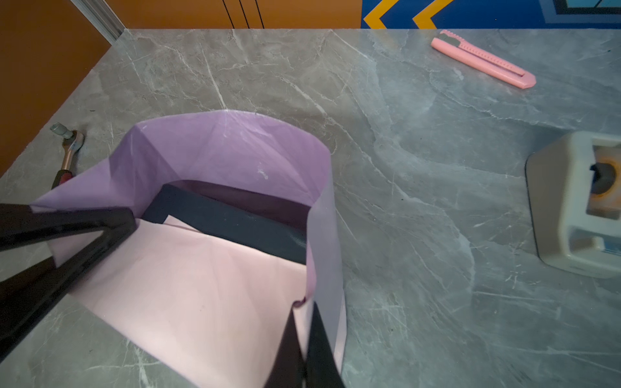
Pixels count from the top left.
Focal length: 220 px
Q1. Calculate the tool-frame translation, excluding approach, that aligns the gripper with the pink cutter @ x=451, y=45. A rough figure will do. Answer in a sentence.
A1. To center the pink cutter @ x=451, y=45 on the tool axis, the gripper moves 22 cm to the right and 12 cm up.

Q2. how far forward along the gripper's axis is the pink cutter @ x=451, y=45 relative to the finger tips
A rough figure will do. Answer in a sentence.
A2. Along the gripper's pointing direction, the pink cutter @ x=451, y=45 lies ahead of the fingertips by 31 cm.

